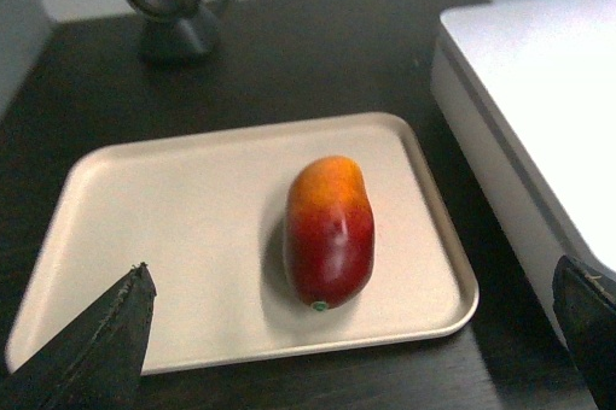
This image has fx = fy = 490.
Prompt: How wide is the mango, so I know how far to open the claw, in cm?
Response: 5.6 cm

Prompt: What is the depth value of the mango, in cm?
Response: 29.6 cm

